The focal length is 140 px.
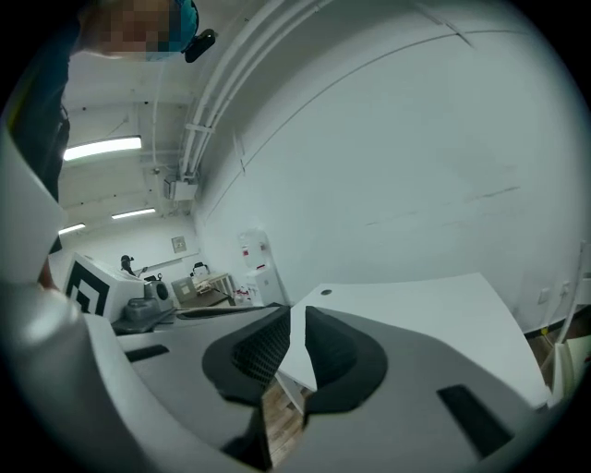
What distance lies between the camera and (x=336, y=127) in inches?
32.21

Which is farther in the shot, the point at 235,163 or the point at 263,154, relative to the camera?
the point at 235,163

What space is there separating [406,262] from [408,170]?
0.548 metres

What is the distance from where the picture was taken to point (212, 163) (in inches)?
93.40

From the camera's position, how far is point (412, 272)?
2.314ft

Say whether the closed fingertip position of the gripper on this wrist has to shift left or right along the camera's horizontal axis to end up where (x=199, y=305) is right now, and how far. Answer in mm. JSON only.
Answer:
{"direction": "left", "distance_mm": 904}

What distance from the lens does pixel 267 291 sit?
4.924ft

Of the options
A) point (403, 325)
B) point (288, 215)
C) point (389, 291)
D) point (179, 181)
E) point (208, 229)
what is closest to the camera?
point (403, 325)

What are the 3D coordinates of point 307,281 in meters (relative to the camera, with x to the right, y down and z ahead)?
(0.102, 0.435, 1.324)

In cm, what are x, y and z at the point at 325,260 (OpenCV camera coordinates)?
(24.1, 20.1, 113.7)

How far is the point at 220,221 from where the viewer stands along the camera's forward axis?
254.9 cm

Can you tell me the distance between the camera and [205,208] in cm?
312.5

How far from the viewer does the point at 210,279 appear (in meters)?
2.422

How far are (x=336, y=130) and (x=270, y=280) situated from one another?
1.559 meters

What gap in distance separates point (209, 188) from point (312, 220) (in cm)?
275.0

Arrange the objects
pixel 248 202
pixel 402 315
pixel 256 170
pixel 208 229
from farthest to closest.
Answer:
pixel 208 229
pixel 248 202
pixel 256 170
pixel 402 315

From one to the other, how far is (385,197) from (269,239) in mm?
1231

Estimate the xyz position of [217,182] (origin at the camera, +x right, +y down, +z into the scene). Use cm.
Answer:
(-149.5, -103.0, 233.7)

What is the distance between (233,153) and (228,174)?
0.335 metres

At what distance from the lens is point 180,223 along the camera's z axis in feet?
14.298

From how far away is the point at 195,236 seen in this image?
468.9 cm

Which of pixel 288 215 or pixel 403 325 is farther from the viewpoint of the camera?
pixel 288 215

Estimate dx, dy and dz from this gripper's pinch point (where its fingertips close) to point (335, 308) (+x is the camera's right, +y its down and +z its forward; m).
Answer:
(0.192, 0.284, 0.498)

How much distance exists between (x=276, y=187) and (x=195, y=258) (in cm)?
498.0

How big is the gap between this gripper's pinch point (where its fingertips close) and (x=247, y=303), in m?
2.067

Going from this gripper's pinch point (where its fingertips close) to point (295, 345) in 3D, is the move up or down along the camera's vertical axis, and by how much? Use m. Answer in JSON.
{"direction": "down", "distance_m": 0.348}

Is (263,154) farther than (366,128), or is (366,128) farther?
(263,154)
